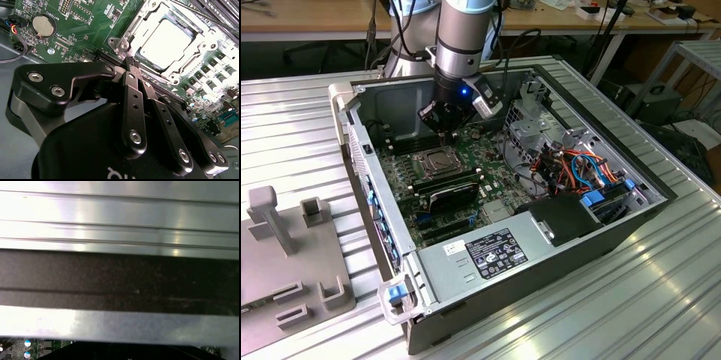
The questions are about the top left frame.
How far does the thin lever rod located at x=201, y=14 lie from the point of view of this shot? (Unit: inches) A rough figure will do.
5 inches
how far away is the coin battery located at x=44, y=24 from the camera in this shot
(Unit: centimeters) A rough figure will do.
14 centimeters
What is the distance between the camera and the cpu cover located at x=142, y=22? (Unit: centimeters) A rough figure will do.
14 centimeters
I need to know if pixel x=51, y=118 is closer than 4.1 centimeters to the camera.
no
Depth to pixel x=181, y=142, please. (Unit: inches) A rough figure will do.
3 inches
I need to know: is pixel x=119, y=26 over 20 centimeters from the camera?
no
